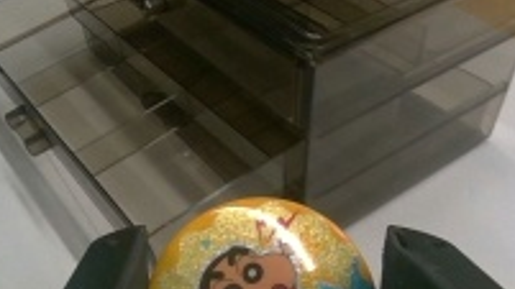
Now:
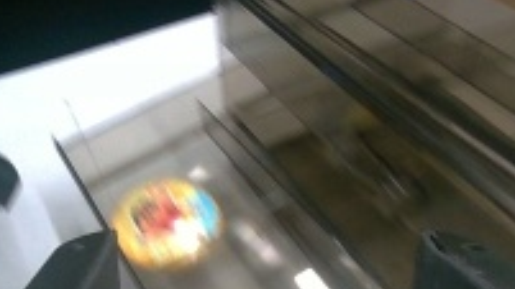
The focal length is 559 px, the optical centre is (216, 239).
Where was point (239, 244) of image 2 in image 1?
[95, 96]
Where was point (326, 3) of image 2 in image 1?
out of view
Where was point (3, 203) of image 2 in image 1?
out of view
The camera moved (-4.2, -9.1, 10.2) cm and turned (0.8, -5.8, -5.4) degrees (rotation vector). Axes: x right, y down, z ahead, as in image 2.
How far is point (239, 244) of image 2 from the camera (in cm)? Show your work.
Match in image 1: (95, 96)
Lens distortion: small
Corrected for the turn = (95, 96) rotated by (-0.8, 5.8, 5.4) degrees = (167, 98)
Parallax in y = 98 - 244 = -146 px
Pixels from centre = 98 - 239 = -141 px
Depth = (focal length * move down - pixels from centre * move ahead) / parallax = (559 * (-9.1) - (-141) * 10.2) / (-146) = (-5086.9 - (-1438.2)) / (-146) = -3648.7 / (-146) = 25.0 cm
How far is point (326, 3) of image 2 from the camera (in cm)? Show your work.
Match in image 1: out of view, so can't triangulate
Depth by eye ~ 23.8 cm
